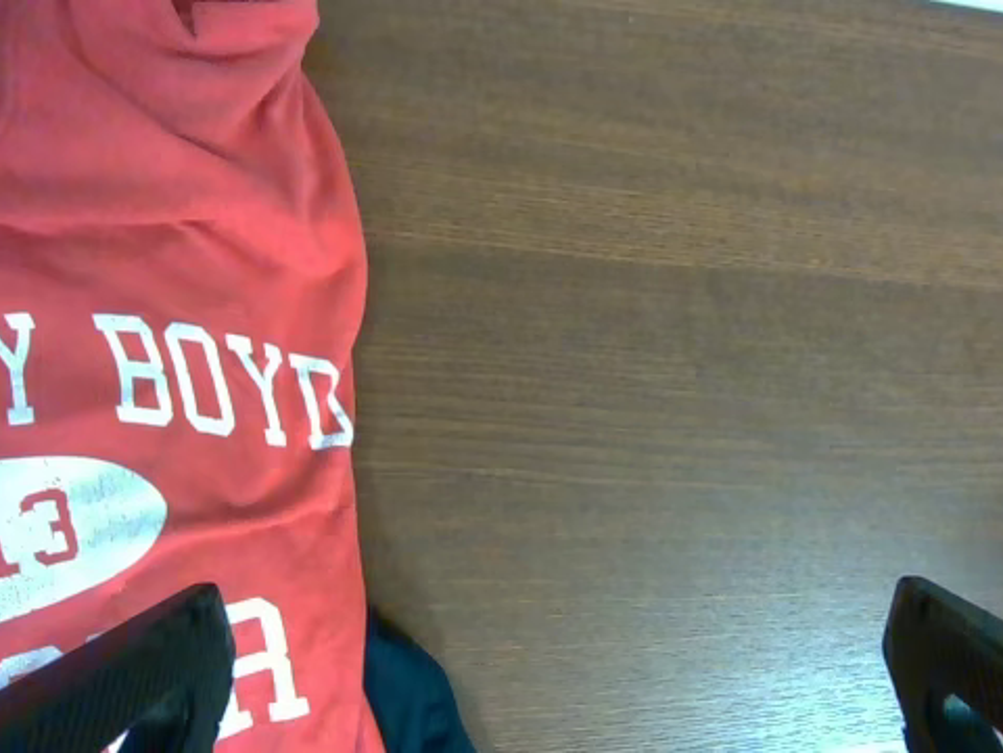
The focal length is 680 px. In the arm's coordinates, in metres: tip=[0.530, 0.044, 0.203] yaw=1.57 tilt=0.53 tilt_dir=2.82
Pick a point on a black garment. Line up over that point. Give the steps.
Black garment: at (406, 682)
Where the gripper would land: (475, 472)
Error right in the picture: about -0.028 m
Error up in the picture: about -0.087 m
Picture right, in the arm's axes = (cos(yaw), sin(yaw)) = (cos(1.57), sin(1.57)) = (0.001, 1.000)
Picture up, in the arm's axes = (-sin(yaw), cos(yaw)) = (-1.000, 0.001)
Move = error right * picture right + error up * picture up = -0.028 * (0.001, 1.000) + (-0.087) * (-1.000, 0.001) = (0.087, -0.028) m
Goal = tip + move = (0.530, 0.044) + (0.087, -0.028) = (0.617, 0.016) m
Length of the move = sqrt(0.087^2 + (-0.028)^2) = 0.091 m
Lined up before the move (within 0.02 m)? 0.091 >= 0.02, so no
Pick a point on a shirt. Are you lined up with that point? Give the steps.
Shirt: at (132, 262)
Where the gripper would land: (475, 472)
Error right in the picture: about -0.128 m
Error up in the picture: about 0.080 m
Picture right, in the arm's axes = (cos(yaw), sin(yaw)) = (cos(1.57), sin(1.57)) = (0.001, 1.000)
Picture up, in the arm's axes = (-sin(yaw), cos(yaw)) = (-1.000, 0.001)
Move = error right * picture right + error up * picture up = -0.128 * (0.001, 1.000) + 0.080 * (-1.000, 0.001) = (-0.080, -0.128) m
Goal = tip + move = (0.530, 0.044) + (-0.080, -0.128) = (0.450, -0.084) m
Length of the move = sqrt((-0.080)^2 + (-0.128)^2) = 0.151 m
Lined up (within 0.02 m)? 0.151 >= 0.02, so no
